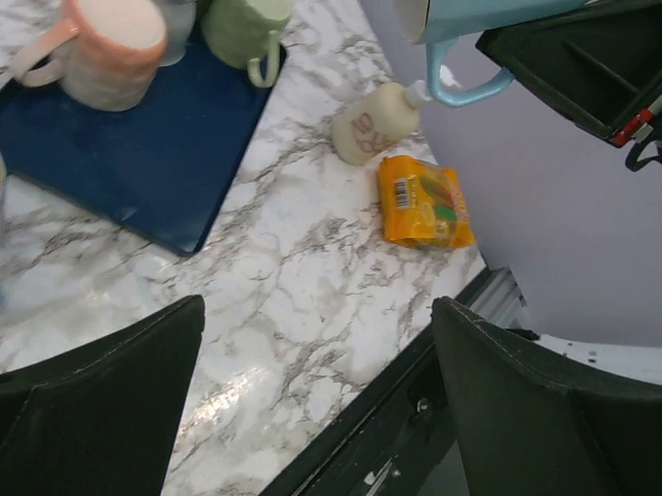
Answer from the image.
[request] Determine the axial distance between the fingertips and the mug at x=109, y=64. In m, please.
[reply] I'd say 0.274 m.
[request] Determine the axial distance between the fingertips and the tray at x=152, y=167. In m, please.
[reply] I'd say 0.261 m.
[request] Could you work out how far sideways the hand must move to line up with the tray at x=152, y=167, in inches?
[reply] Estimate: 7.3 in left.
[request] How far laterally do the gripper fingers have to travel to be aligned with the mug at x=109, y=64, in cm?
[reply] Looks like 19.2 cm left.
